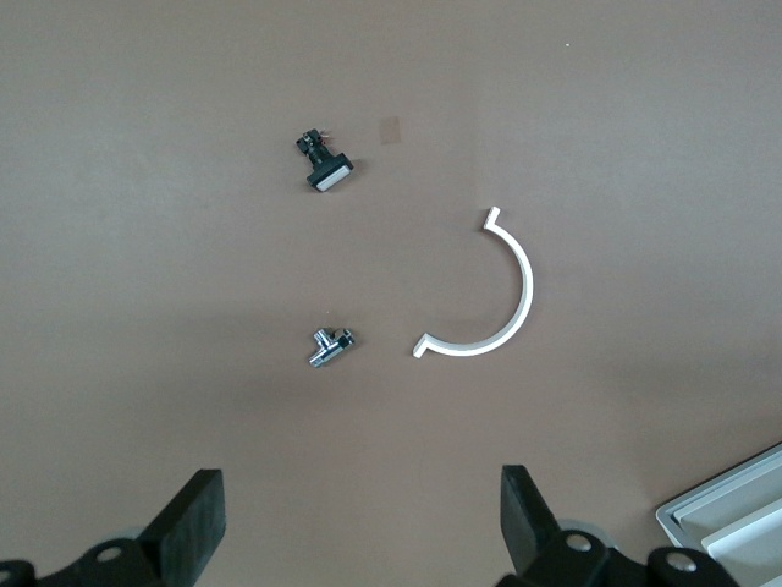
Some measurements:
wrist cam: the black-topped silver button at (324, 165) above or below the jaws' center line, how far
Report lengths in inches.

6.9 up

Report fingertip-to-silver fitting at (328, 346) range. Report lengths in inches.

15.6

The black-topped silver button at (324, 165), relative to the gripper: left side or right side?

left

What is the forward (approach-axis) distance from the jaw tips to the black-topped silver button at (324, 165), in inches?

14.4

